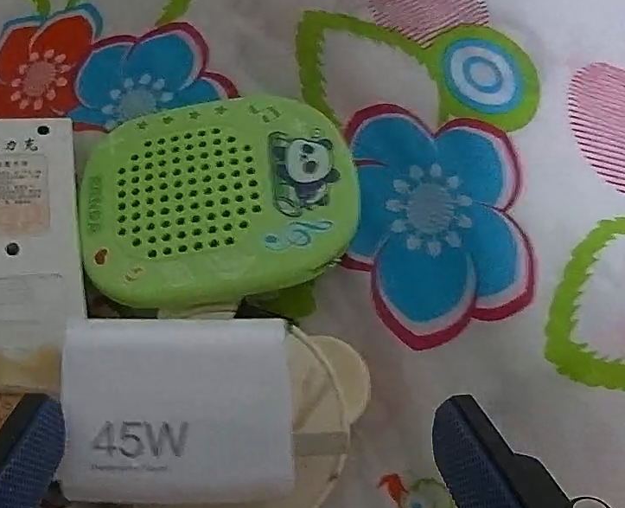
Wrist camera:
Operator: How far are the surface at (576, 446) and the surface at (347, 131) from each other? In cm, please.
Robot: 13.7 cm
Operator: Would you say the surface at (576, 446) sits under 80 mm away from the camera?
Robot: no
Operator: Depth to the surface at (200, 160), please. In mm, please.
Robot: 171 mm
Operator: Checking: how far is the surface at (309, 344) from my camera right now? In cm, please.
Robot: 15.9 cm
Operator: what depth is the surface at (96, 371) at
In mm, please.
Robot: 121 mm
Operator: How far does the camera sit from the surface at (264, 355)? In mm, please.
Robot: 129 mm
